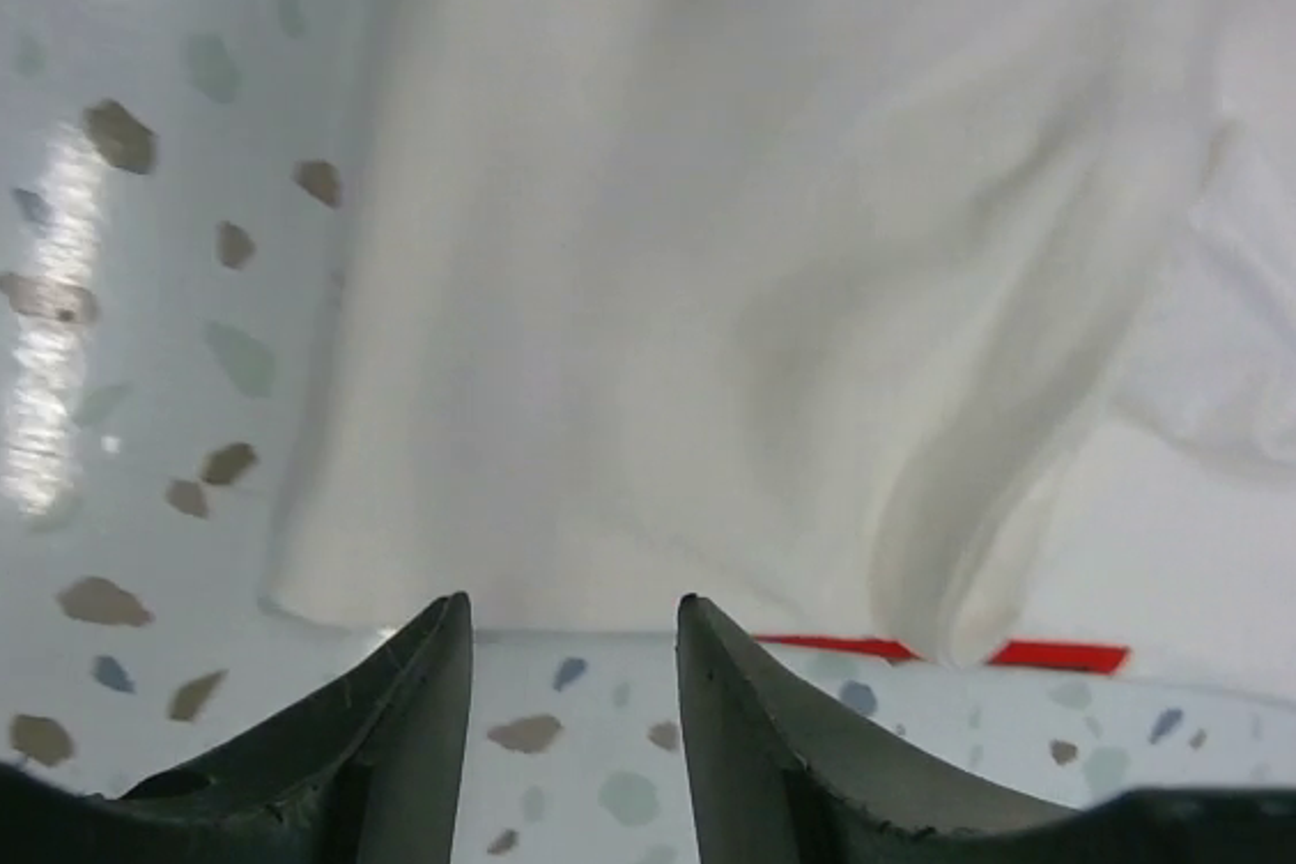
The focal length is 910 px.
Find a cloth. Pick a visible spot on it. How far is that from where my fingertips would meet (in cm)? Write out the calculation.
Where the fingertips would meet: at (570, 619), depth ≈ 14.9 cm
Cloth: at (761, 249), depth ≈ 23.7 cm
Ahead = object depth − fingertip depth = 23.7 − 14.9 = 8.8 cm
Right of the fingertips ≈ 4.9 cm
Down from the fingertips ≈ -8.6 cm
Distance = √(ahead² + right² + down²) = √(8.8² + 4.9² + (-8.6)²) = 13.2 cm
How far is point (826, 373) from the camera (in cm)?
25.1
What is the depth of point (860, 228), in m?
0.242
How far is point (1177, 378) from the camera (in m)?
0.260
